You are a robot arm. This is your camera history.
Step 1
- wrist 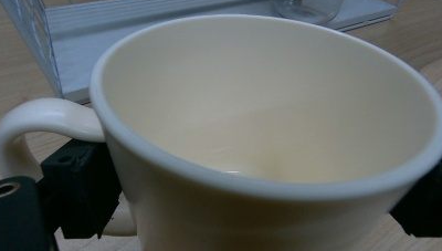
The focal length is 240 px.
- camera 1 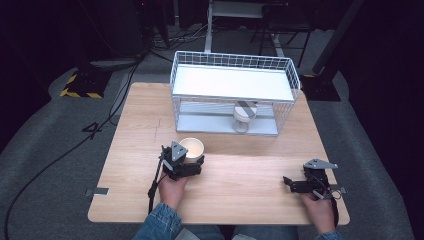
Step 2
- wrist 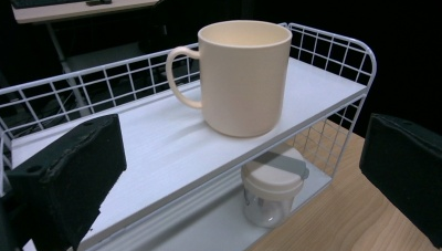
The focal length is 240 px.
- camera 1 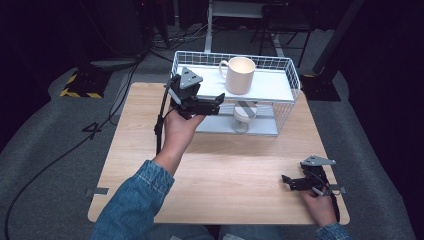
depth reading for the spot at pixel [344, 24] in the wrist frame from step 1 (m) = 0.277
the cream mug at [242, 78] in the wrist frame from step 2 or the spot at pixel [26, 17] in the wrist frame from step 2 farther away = spot at pixel [26, 17] in the wrist frame from step 2
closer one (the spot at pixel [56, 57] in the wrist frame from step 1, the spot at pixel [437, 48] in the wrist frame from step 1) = spot at pixel [56, 57] in the wrist frame from step 1
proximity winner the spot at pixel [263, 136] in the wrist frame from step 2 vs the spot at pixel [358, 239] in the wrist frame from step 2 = spot at pixel [263, 136] in the wrist frame from step 2
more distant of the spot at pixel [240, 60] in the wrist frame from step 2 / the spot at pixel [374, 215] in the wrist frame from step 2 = spot at pixel [374, 215] in the wrist frame from step 2
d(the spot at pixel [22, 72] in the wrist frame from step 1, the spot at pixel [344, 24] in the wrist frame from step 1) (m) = 0.327
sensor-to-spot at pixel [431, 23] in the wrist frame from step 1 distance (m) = 0.323
